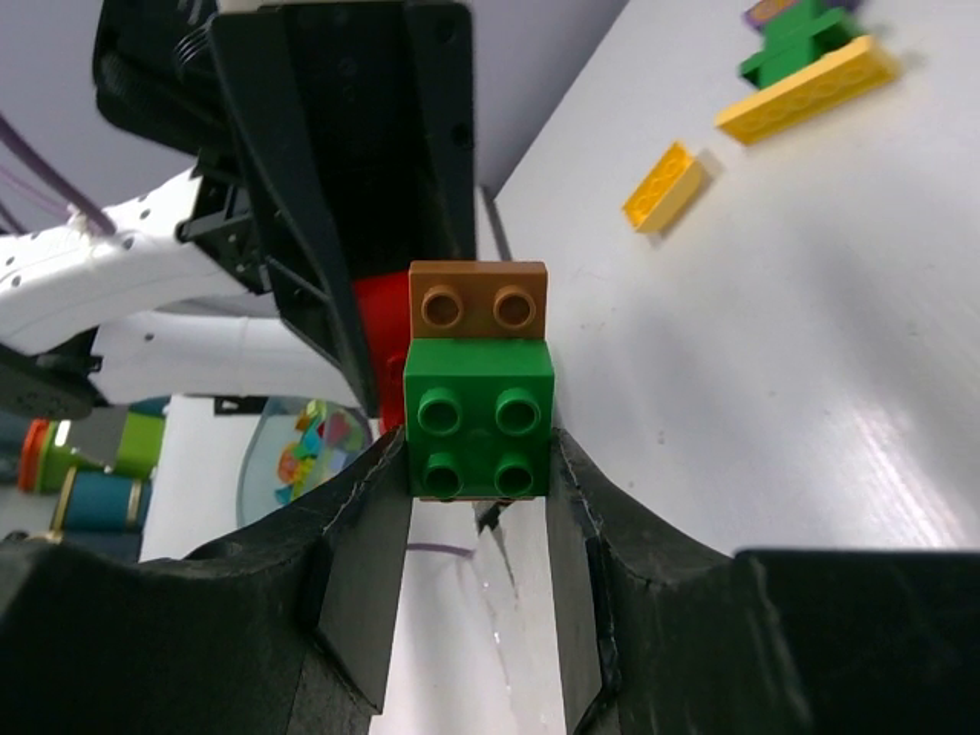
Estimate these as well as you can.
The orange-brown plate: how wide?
~1.8 centimeters
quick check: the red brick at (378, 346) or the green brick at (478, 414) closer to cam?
the green brick
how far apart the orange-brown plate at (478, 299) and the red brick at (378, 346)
~5.0 centimeters
